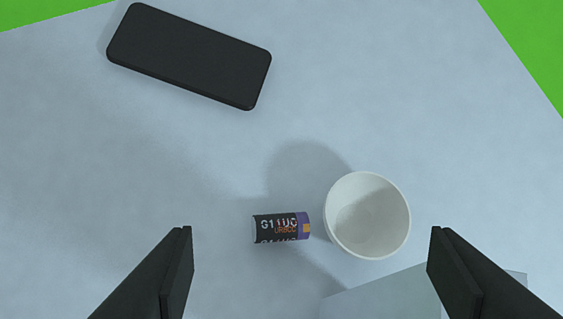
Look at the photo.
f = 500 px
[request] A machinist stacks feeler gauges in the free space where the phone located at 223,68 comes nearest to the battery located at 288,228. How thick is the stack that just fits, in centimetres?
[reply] Roughly 11.3 centimeters
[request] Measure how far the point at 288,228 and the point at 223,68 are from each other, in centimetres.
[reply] Roughly 18.2 centimeters
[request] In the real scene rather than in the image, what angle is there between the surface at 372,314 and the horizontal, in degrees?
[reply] Roughly 90°
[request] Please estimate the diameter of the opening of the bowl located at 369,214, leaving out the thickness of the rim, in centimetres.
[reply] Roughly 7.9 centimeters
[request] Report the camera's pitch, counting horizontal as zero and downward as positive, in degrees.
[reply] Roughly 65°
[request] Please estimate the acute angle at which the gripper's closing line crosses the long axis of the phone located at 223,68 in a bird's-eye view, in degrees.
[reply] Roughly 17°
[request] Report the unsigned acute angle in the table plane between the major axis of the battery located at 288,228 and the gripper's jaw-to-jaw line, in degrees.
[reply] Roughly 7°
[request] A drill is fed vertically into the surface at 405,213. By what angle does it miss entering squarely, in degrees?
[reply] Roughly 82°
